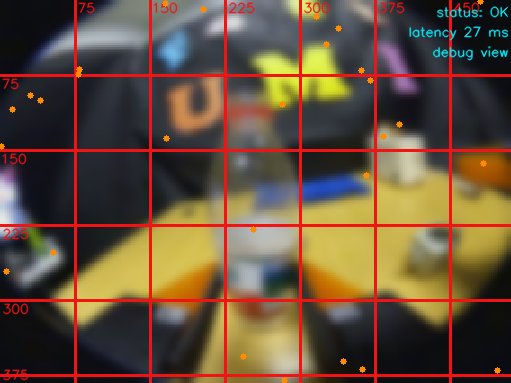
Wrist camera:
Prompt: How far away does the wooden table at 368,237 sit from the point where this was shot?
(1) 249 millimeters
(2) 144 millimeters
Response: (1) 249 millimeters

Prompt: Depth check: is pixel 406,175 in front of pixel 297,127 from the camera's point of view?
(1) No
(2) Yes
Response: (2) Yes

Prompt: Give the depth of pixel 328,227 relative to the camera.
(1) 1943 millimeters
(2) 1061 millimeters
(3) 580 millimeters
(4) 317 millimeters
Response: (4) 317 millimeters

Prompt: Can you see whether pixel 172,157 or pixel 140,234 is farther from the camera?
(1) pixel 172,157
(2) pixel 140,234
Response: (1) pixel 172,157

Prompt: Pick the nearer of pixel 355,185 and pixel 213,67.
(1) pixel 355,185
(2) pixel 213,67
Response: (1) pixel 355,185

